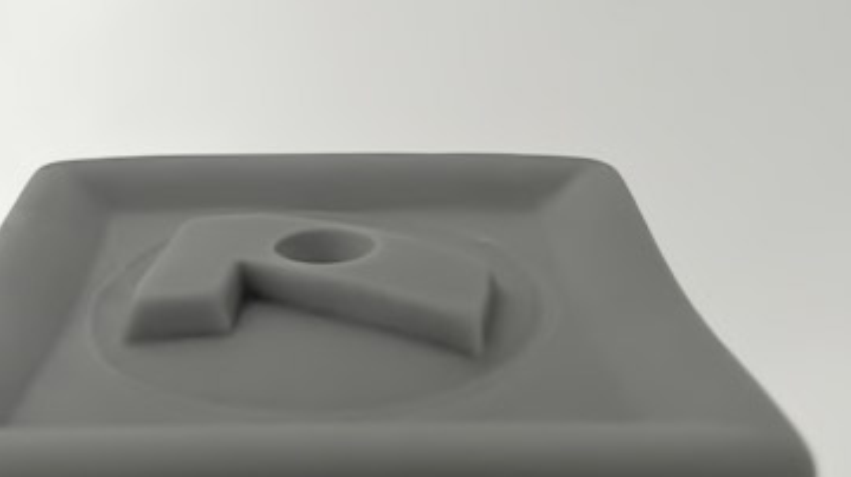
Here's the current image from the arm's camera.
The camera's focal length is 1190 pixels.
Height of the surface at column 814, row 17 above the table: 0.000 m
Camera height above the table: 0.243 m
